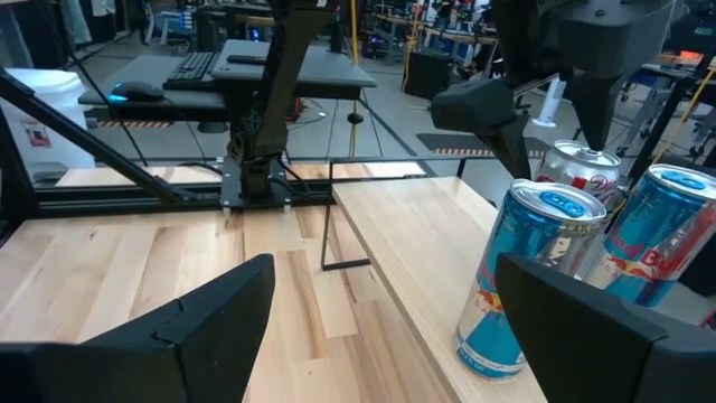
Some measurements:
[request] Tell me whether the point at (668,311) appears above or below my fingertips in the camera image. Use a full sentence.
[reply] In the camera image, the point at (668,311) is below the fingertips.
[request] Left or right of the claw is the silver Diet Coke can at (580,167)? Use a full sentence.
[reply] With respect to the fingers, the silver Diet Coke can at (580,167) is located on the right.
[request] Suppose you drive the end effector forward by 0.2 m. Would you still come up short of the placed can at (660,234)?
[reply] No
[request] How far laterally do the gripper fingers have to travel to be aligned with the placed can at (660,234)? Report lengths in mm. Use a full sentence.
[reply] The lateral shift required before the jaws line up with the placed can at (660,234) is 208 mm right.
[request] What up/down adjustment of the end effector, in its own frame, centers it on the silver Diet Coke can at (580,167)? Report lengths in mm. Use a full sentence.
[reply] The up/down offset of the silver Diet Coke can at (580,167) from the tool axis, in the tool frame, is 22 mm down.
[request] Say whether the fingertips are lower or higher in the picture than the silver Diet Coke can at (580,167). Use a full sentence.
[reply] The fingertips are lower in the picture.
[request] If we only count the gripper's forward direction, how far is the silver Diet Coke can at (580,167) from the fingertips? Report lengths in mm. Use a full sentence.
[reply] The fingertips would come level with the silver Diet Coke can at (580,167) after a forward move of 200 mm.
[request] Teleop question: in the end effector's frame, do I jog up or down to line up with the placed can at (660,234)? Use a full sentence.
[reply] In gripper coordinates, the vertical direction toward the placed can at (660,234) is down.
